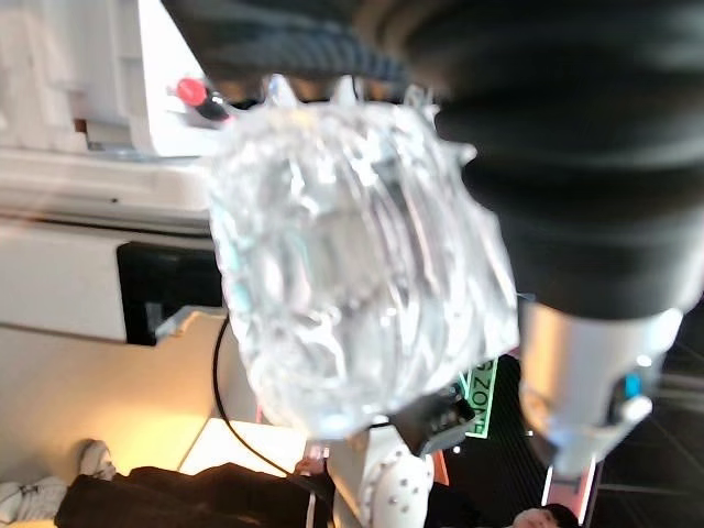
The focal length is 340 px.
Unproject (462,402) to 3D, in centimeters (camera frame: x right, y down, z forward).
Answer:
(6.4, 7.4, 21.5)

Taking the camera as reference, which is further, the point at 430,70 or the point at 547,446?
the point at 547,446

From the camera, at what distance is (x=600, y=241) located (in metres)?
0.073

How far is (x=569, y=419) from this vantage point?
0.396 feet

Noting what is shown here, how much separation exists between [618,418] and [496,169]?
0.335 ft

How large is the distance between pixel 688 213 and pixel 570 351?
50mm

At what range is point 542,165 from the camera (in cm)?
6.8

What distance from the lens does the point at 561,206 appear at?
7.2 centimetres

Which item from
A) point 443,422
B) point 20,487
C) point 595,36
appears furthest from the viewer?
point 20,487

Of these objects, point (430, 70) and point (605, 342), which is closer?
point (430, 70)

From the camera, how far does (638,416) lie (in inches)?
4.70

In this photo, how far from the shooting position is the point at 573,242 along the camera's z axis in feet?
0.249

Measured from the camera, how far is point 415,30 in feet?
0.188

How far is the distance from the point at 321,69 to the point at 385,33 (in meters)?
0.025

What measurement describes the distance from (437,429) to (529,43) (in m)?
0.201

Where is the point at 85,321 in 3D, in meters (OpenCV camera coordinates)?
(-0.130, 0.018, 0.165)

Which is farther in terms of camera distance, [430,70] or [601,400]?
[601,400]

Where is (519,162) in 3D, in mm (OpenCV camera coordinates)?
(32, -25, 70)

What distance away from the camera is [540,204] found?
74 millimetres

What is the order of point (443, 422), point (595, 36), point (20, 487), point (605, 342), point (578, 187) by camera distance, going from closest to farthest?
1. point (595, 36)
2. point (578, 187)
3. point (605, 342)
4. point (443, 422)
5. point (20, 487)

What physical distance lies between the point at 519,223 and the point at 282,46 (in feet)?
0.222

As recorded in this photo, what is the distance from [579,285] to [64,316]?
0.693ft

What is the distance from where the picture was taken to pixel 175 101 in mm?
406
